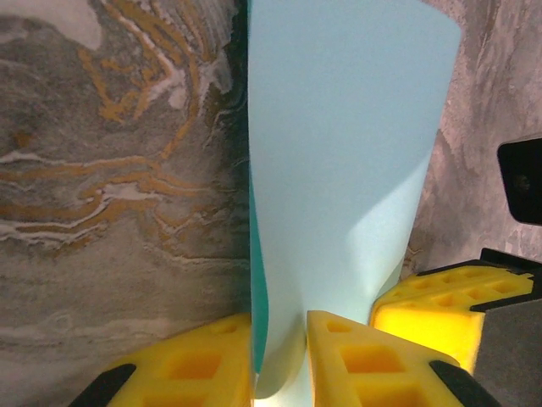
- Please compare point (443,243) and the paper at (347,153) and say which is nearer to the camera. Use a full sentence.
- Of point (443,243) and the paper at (347,153), the camera is closer to the paper at (347,153).
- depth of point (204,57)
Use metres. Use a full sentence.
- The distance between the lens and point (204,57) is 0.071 m.
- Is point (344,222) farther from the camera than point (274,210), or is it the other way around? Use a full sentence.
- When point (344,222) and point (274,210) are compared by camera distance, the farther is point (344,222).
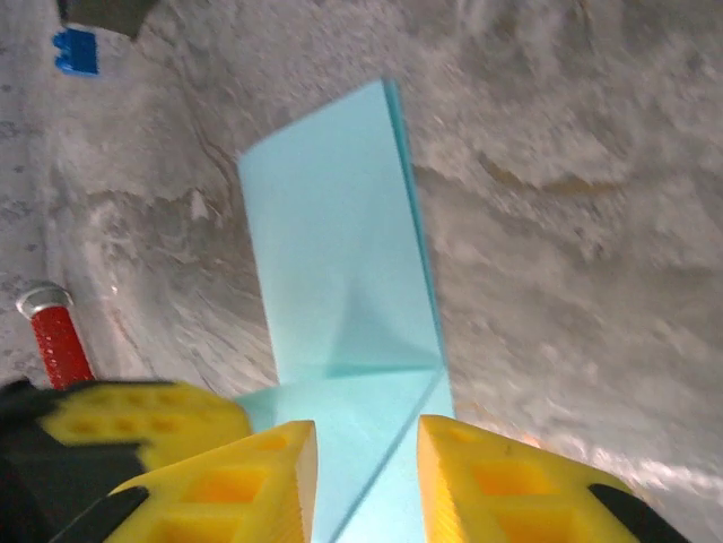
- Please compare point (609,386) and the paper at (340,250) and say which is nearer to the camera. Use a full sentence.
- Of point (609,386) and the paper at (340,250), the camera is closer to point (609,386).
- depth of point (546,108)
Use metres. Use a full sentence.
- The distance between the lens and point (546,108) is 0.113 m.
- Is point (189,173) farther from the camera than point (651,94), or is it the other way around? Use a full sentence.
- When point (189,173) and point (651,94) are compared by camera distance, the farther is point (189,173).
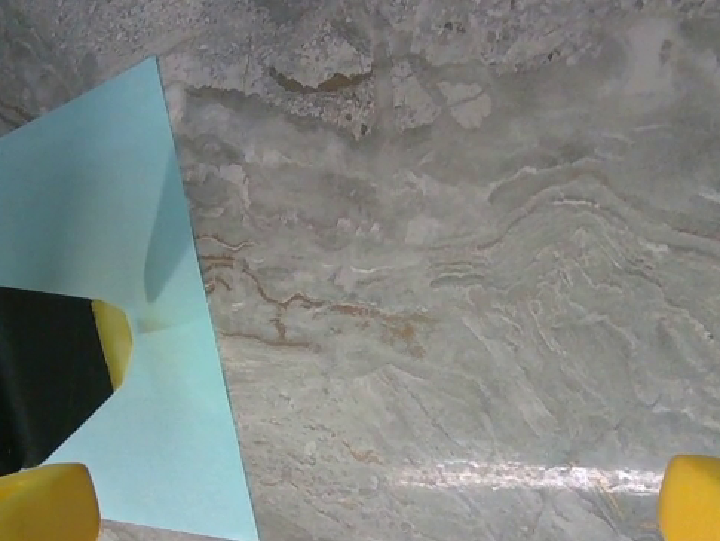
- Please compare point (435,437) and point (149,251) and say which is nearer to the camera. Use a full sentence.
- Of point (435,437) and point (149,251), the camera is closer to point (435,437).
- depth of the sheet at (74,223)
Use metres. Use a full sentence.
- The distance between the lens and the sheet at (74,223) is 0.269 m.
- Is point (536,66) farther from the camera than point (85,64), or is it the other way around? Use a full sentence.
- When point (536,66) and point (85,64) are compared by camera distance, the farther is point (85,64).
